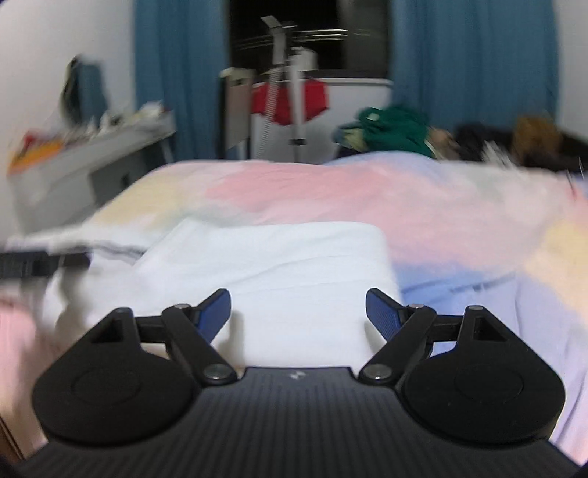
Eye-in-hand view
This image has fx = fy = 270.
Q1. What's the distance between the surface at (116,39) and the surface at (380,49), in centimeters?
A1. 210.2 cm

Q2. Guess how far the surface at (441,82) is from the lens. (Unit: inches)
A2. 53.0 in

